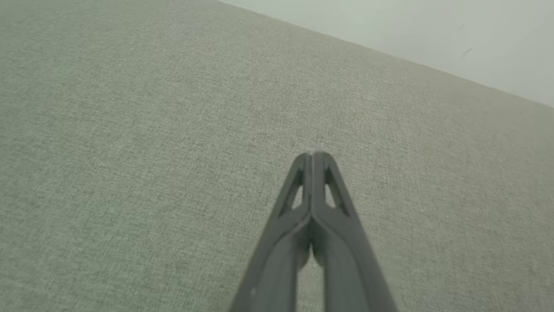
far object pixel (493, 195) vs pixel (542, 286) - Pixel (493, 195)
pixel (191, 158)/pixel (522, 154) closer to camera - Pixel (191, 158)
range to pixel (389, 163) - 0.260 meters
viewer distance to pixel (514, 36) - 0.589 meters
